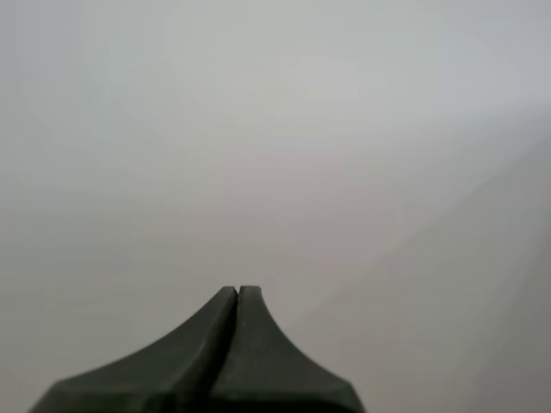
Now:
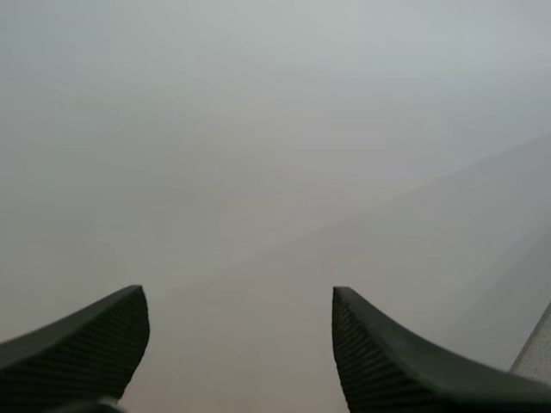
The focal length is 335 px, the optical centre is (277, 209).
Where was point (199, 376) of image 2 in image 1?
out of view
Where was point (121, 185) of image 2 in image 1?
[131, 305]
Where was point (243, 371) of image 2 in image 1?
out of view
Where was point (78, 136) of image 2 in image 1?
[88, 270]
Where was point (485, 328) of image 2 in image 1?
[511, 371]
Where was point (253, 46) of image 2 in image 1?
[225, 166]
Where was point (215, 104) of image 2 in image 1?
[202, 218]
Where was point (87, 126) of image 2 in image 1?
[95, 259]
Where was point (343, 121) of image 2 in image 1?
[315, 208]
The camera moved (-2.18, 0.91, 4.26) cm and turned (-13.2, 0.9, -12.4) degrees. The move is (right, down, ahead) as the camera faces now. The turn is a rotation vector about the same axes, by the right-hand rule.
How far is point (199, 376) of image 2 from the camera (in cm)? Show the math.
Match in image 1: out of view, so can't triangulate
Depth ≈ 49.9 cm
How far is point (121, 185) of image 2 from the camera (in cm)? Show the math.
Match in image 1: (131, 305)
Lens distortion: small
With the camera's turn undone = (131, 305) rotated by (13.2, -0.9, 12.4) degrees = (120, 193)
Shift in y = 193 - 185 = 8 px, too small to triangulate
Depth ≈ 37.8 cm
